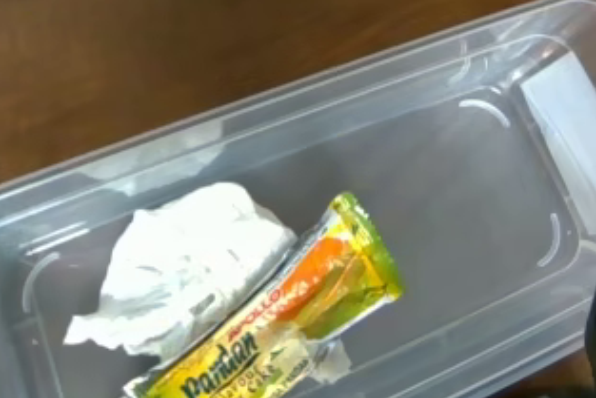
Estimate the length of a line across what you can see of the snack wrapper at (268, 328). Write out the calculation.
Real span ≈ 4.2 cm
Edge pixels: (246, 305), (310, 371)
Span in pixels = √((310 − 246)² + (371 − 305)²) = 92 px
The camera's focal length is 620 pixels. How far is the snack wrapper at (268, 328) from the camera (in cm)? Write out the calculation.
Distance from the camera = focal length × real span / span in pixels = 620 × 4.2 / 92 = 28.3 cm
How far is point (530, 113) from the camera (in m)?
0.353
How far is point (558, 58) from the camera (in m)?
0.306
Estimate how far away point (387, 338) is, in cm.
31.7
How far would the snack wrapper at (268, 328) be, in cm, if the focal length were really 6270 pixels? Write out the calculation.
Distance from the camera = focal length × real span / span in pixels = 6270 × 4.2 / 92 = 286.2 cm
